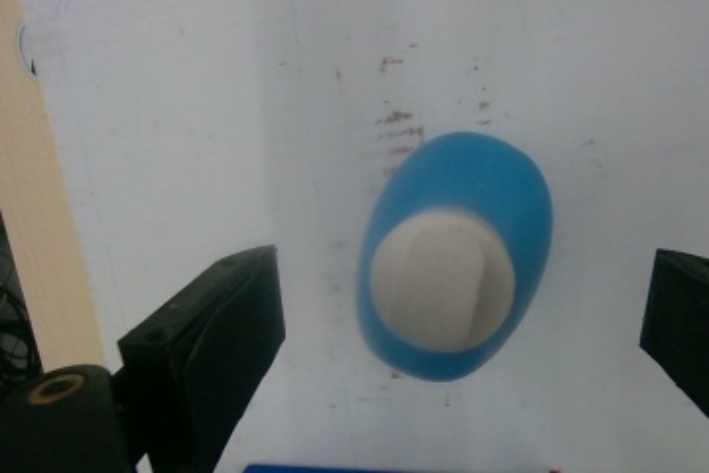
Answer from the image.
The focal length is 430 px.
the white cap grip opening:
0.03 metres
